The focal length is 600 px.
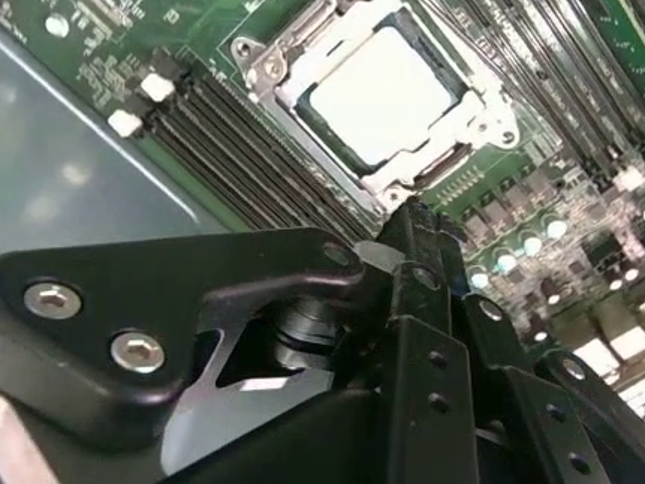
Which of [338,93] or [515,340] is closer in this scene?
[515,340]

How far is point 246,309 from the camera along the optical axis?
0.095 m

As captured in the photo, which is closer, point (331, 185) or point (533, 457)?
point (533, 457)

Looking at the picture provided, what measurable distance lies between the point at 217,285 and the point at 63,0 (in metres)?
0.188

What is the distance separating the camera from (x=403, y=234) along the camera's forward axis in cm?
14.3

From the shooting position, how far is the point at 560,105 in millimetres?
229

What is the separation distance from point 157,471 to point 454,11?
0.194m

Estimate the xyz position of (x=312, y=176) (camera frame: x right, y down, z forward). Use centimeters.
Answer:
(-0.4, -2.7, 25.2)

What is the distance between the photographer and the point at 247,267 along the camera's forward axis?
0.095m

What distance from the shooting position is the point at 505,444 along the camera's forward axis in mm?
88

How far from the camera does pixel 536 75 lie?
0.733ft

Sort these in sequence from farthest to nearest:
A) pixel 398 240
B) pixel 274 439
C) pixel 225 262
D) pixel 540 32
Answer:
pixel 540 32, pixel 398 240, pixel 225 262, pixel 274 439

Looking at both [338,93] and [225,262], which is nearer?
[225,262]

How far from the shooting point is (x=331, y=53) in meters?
0.222

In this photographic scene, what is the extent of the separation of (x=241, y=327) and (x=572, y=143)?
0.185 meters

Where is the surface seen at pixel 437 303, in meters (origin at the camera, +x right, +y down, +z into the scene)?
(0.022, 0.012, 0.112)

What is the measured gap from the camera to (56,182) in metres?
0.215

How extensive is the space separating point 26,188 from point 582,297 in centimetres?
23.4

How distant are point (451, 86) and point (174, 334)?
18.0 cm

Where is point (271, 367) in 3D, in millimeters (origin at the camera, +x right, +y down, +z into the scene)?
(-9, 22, 107)

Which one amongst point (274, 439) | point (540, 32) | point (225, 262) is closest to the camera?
point (274, 439)

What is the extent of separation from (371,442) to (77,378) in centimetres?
3.6

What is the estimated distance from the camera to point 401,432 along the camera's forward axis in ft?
0.234
